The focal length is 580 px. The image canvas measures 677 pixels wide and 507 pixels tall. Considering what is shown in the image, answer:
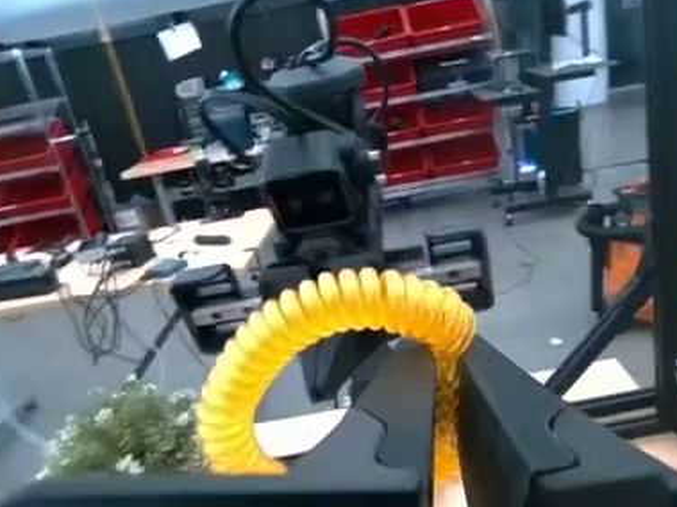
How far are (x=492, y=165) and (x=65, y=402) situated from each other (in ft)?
10.689

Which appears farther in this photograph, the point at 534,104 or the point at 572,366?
the point at 534,104

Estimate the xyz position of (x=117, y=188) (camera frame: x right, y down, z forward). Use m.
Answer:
(-1.817, -0.538, 4.979)

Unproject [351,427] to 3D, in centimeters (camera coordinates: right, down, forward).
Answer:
(0.2, 2.1, 6.9)

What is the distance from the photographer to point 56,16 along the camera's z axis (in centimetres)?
476.1

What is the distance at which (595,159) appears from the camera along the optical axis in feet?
13.754

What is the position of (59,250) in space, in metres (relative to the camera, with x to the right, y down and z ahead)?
(-1.100, -0.010, 2.404)

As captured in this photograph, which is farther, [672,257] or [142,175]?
[142,175]

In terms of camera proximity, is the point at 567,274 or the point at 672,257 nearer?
the point at 672,257

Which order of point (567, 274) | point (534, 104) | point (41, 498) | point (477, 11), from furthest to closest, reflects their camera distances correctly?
point (477, 11) > point (534, 104) > point (567, 274) > point (41, 498)

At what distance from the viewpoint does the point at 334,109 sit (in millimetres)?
356

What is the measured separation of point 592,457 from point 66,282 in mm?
2249

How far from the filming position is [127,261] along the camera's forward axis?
2.147 meters

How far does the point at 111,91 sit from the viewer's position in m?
4.844

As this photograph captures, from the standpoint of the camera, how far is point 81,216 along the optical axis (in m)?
4.768

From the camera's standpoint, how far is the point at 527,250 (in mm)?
3514

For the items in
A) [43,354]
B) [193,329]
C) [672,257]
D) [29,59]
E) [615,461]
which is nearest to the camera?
[615,461]

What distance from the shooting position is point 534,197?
408.7 cm

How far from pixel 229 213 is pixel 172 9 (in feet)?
9.384

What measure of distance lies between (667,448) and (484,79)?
13.121 ft

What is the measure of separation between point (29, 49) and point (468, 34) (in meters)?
3.307

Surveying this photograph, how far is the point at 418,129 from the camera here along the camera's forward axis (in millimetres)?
4406

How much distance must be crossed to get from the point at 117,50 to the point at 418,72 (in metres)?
2.414
